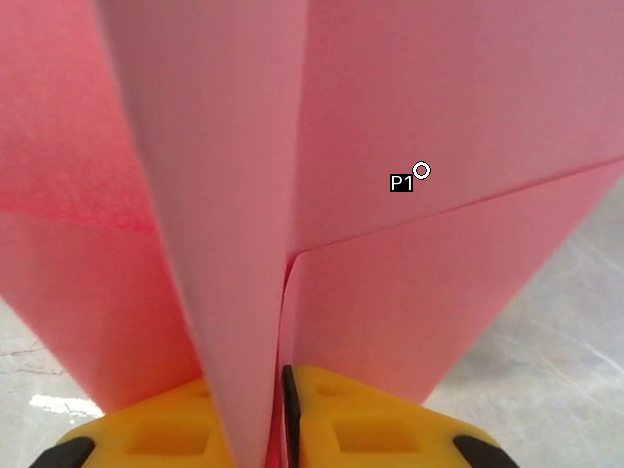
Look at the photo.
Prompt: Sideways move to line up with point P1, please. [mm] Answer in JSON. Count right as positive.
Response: {"right_mm": 25}

